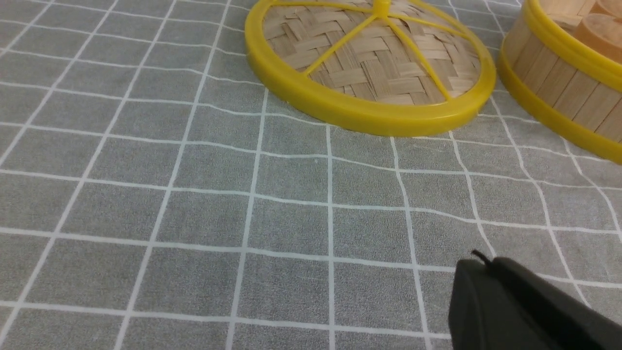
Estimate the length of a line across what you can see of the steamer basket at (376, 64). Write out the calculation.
True span ≈ 21.1 cm
Opposite edges: (253, 68), (493, 68)
Span in the image = 493 − 253 = 240 px
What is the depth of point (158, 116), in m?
0.298
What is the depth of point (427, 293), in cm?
23.8
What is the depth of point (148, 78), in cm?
32.5
